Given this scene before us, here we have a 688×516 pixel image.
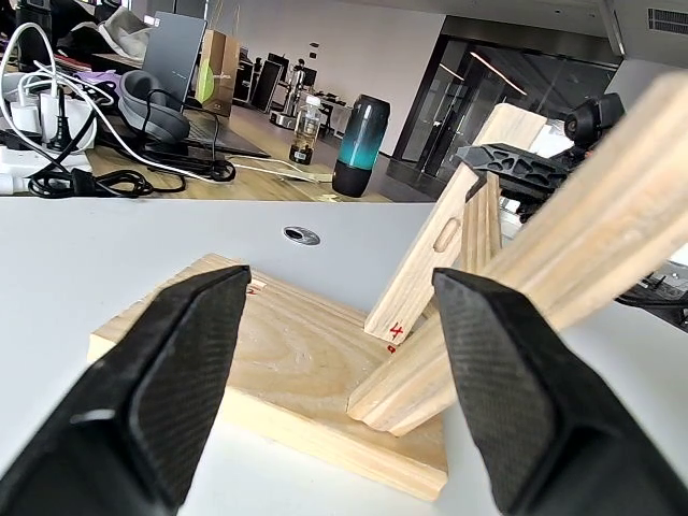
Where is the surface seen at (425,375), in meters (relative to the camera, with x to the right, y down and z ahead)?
(0.042, 0.055, 0.166)

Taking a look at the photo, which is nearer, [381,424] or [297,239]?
[381,424]

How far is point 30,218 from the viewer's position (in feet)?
1.087

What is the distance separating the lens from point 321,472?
7.97 inches

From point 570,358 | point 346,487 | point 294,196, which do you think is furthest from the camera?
point 294,196

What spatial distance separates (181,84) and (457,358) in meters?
0.836

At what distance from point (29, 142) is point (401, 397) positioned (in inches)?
19.83

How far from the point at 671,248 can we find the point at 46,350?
0.328m

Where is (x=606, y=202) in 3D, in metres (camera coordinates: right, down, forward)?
(0.086, -0.021, 0.106)

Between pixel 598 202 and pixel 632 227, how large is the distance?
0.50 inches

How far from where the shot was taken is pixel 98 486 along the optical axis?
4.9cm

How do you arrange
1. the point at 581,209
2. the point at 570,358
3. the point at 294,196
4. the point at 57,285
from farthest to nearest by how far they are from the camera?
the point at 294,196 → the point at 57,285 → the point at 581,209 → the point at 570,358

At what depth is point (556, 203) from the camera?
0.121 meters

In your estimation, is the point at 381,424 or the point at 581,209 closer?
the point at 581,209

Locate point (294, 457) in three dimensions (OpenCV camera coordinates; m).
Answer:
(-0.030, 0.119, 0.205)

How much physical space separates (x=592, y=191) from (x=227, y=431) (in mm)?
224

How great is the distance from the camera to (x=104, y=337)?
19.4 centimetres

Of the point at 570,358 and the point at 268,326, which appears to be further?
the point at 268,326

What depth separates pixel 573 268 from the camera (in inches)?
4.52

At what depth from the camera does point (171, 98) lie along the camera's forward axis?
700 mm

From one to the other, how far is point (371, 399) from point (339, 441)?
0.033 metres

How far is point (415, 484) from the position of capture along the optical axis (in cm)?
20.4

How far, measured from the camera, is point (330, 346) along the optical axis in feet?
0.865
